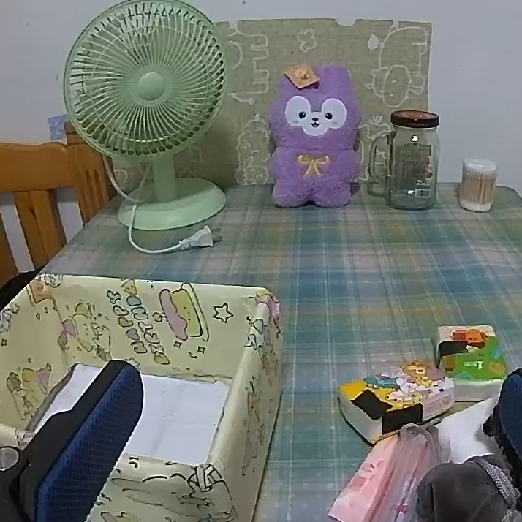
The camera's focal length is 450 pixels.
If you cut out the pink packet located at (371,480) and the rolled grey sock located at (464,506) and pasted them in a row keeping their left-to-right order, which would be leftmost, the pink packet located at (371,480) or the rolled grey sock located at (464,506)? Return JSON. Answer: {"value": "the pink packet"}
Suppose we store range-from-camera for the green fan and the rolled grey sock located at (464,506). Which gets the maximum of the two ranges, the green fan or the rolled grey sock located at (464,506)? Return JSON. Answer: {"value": "the green fan"}
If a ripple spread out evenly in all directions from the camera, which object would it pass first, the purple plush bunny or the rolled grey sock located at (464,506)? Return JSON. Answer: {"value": "the rolled grey sock"}
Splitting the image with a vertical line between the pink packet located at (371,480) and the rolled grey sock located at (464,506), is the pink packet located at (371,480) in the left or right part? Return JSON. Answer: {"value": "left"}
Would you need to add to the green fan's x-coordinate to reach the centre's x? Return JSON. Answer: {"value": "yes"}
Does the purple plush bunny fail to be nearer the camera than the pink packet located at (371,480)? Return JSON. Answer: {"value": "yes"}
